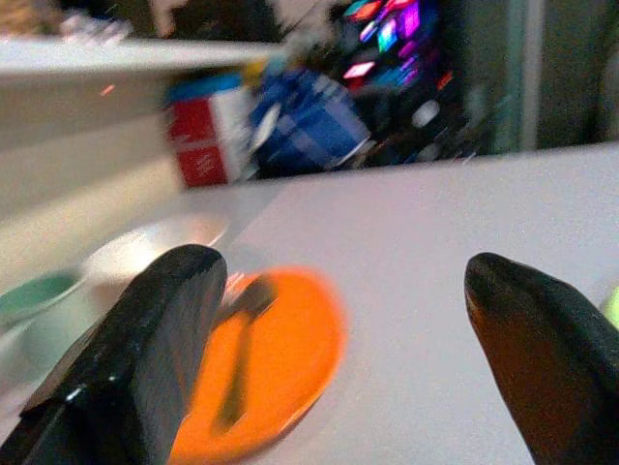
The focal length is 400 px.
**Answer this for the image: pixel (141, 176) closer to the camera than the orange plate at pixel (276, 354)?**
No

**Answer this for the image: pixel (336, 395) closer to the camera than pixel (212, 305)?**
No

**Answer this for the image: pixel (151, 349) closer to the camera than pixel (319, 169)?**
Yes

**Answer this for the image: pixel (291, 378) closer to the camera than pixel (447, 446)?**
No

